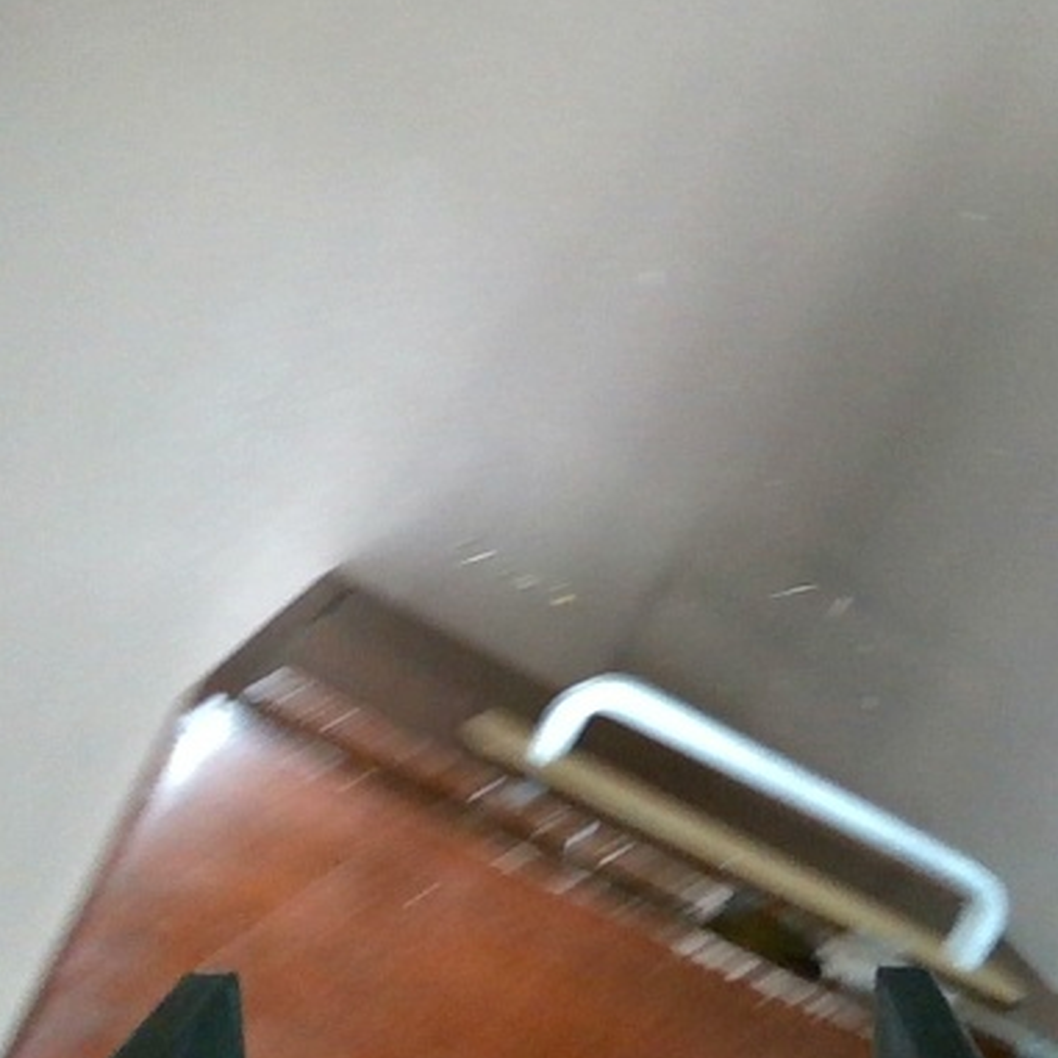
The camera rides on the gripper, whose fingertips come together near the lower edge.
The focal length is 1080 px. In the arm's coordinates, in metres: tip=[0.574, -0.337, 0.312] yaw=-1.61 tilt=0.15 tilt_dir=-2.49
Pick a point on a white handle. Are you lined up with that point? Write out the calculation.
White handle: at (631, 703)
Going straight down, the gripper lands at: (532, 603)
Gap right in the picture ≈ 0.029 m
Gap up in the picture ≈ -0.003 m
Picture right, in the arm's axes = (cos(yaw), sin(yaw)) = (cos(-1.61), sin(-1.61)) = (-0.039, -0.999)
Picture up, in the arm's axes = (-sin(yaw), cos(yaw)) = (0.999, -0.039)
Move = gap right × picture right + gap up × picture up = 0.029 × (-0.039, -0.999) + (-0.003) × (0.999, -0.039) = (-0.004, -0.029) m
Target = tip + move = (0.574, -0.337) + (-0.004, -0.029) = (0.570, -0.366) m
Length of the move = √((-0.004)² + (-0.029)²) = 0.029 m
Lined up (within 0.02 m)? 0.029 ≥ 0.02, so no
